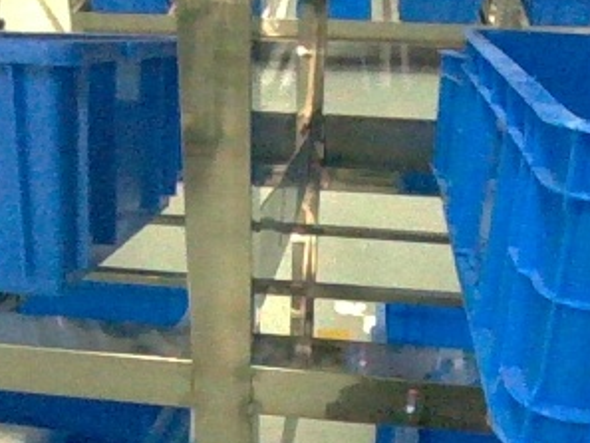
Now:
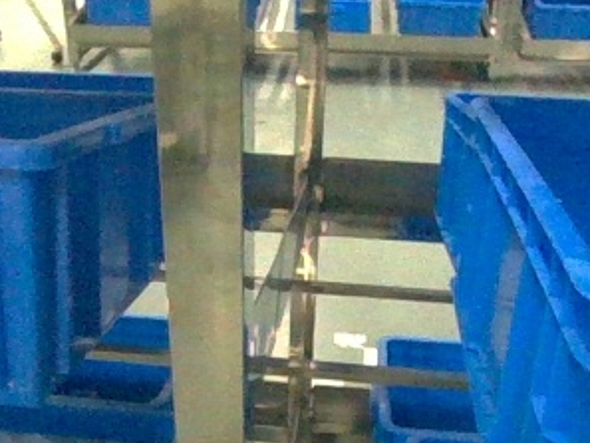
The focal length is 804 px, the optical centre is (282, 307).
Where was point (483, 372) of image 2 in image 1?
[472, 270]
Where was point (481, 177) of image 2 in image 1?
[470, 95]
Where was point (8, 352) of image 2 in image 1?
[33, 244]
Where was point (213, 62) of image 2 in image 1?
out of view
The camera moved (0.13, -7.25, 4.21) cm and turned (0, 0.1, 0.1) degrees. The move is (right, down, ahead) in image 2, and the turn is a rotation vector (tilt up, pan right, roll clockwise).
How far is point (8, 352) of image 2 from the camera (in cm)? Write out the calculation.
In image 1: (33, 244)
Lens distortion: small
Corrected for the turn = (33, 244) rotated by (0, -0.1, -0.1) degrees = (31, 244)
Disparity in y = 244 - 352 = -108 px
Pixels from centre = 244 - 307 = -63 px
Depth = (focal length * move down - pixels from centre * move ahead) / disparity = (804 * (-7.25) - (-63) * 4.21) / (-108) = (-5829 - (-265.23)) / (-108) = -5563.77 / (-108) = 51.5 cm
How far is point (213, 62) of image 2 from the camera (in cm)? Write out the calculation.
In image 1: out of view, so can't triangulate
Estimated depth: about 33.3 cm
